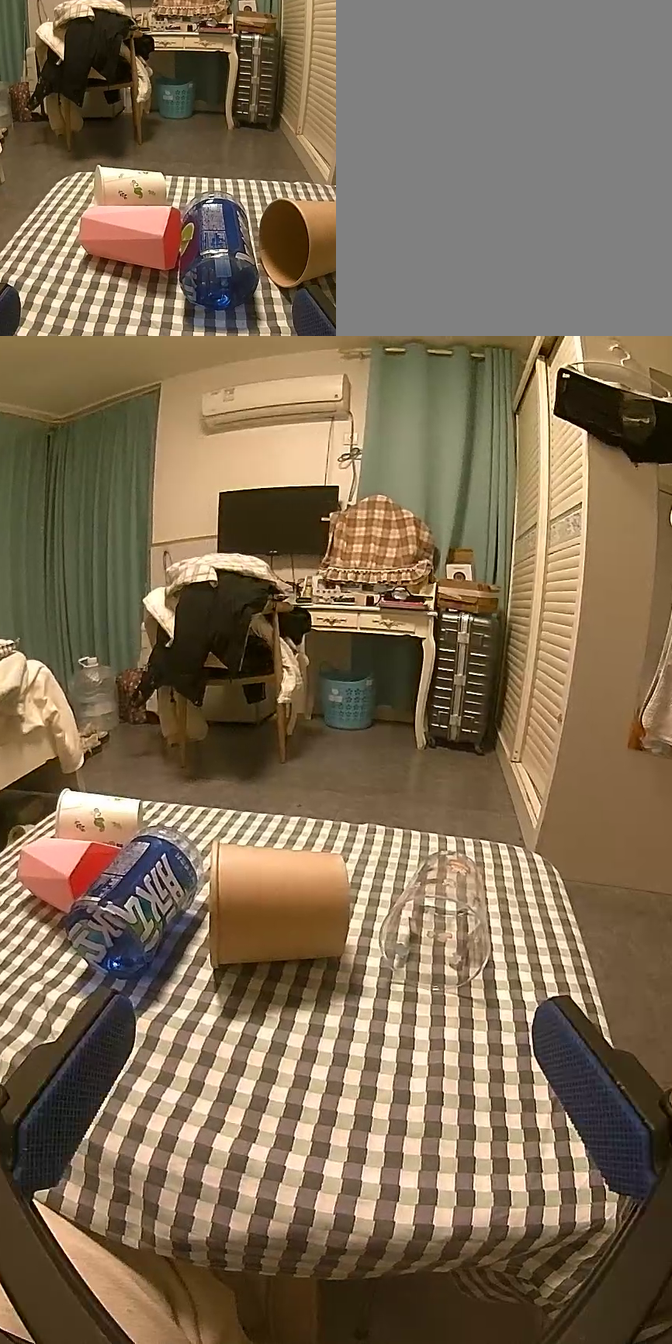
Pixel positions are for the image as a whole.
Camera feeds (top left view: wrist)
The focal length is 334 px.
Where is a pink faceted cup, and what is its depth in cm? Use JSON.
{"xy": [129, 236], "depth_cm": 31.5}
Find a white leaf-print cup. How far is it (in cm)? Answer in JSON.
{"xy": [130, 186], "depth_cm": 39.1}
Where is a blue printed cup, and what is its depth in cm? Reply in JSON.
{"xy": [218, 250], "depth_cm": 26.3}
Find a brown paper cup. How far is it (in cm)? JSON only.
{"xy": [311, 242], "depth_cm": 26.7}
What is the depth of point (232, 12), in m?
2.330
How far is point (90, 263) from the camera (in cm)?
34.6
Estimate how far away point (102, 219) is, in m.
0.332
